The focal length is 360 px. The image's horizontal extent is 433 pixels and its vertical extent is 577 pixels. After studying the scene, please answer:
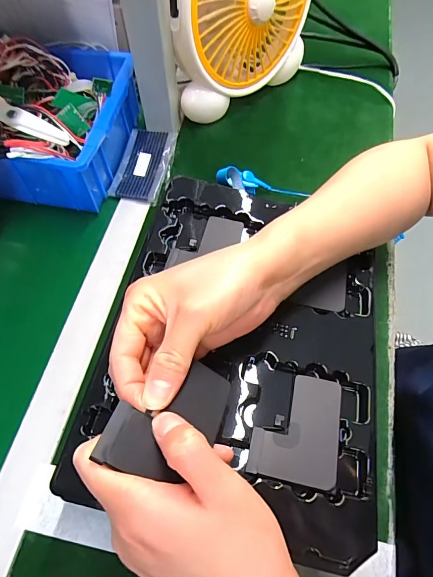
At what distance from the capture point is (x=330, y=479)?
0.237m

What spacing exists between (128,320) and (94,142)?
0.259 meters

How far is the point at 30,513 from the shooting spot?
29.8 cm

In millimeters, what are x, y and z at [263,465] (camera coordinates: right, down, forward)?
(32, 122, 243)

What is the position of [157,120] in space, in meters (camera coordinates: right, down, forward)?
(-0.079, -0.225, 0.486)

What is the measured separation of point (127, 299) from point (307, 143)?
0.397 m

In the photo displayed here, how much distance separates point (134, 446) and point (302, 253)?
0.160 m

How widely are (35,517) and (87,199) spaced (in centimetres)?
32.6

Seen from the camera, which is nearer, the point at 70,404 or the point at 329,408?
the point at 329,408

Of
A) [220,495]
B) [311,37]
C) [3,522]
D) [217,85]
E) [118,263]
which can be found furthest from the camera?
[311,37]

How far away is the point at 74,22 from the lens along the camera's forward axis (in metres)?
0.446

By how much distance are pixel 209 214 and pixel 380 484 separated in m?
0.288

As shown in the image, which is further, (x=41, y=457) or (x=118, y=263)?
(x=118, y=263)

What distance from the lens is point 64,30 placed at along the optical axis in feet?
1.530

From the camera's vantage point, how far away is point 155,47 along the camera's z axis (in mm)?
415

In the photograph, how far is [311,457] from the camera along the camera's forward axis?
24.4 cm

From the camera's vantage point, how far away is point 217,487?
0.537 ft

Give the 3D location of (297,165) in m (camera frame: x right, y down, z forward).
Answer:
(0.109, -0.165, 0.486)

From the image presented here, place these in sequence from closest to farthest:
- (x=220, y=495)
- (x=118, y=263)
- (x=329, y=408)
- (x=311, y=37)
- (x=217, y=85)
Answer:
(x=220, y=495)
(x=329, y=408)
(x=118, y=263)
(x=217, y=85)
(x=311, y=37)

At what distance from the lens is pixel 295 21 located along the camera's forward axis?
49.5cm

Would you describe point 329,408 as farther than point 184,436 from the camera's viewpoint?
Yes

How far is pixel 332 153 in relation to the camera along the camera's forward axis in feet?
1.639
